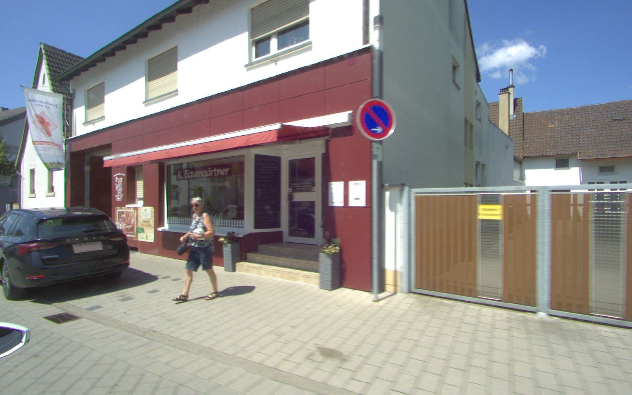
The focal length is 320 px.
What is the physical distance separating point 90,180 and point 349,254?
43.5 feet

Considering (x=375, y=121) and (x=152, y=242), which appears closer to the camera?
(x=375, y=121)

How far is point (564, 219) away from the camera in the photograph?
420 centimetres

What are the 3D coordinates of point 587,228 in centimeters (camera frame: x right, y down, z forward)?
(341, 30, 406)

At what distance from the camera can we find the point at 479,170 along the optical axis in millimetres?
14053

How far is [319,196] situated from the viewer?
7349mm

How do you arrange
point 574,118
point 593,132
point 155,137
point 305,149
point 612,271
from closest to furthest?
1. point 612,271
2. point 305,149
3. point 155,137
4. point 593,132
5. point 574,118

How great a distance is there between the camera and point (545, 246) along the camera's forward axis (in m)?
4.28

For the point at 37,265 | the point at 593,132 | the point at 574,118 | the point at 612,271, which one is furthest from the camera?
the point at 574,118

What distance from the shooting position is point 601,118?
2268cm

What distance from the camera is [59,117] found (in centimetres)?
1306

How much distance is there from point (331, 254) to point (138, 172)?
8.15 metres

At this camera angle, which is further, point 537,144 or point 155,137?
point 537,144

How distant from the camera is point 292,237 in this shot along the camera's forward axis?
27.6ft

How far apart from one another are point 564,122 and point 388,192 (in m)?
25.8

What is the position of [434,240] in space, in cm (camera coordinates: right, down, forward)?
(188, 57, 515)

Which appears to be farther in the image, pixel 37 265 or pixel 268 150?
pixel 268 150

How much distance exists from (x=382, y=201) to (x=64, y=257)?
5305 mm

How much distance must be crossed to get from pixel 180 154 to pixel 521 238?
19.4 ft

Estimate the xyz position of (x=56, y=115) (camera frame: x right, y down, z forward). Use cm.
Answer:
(-1044, -339, 1297)

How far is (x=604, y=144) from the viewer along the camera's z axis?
20.7m

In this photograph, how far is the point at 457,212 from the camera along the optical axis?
492cm

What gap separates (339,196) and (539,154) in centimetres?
2242
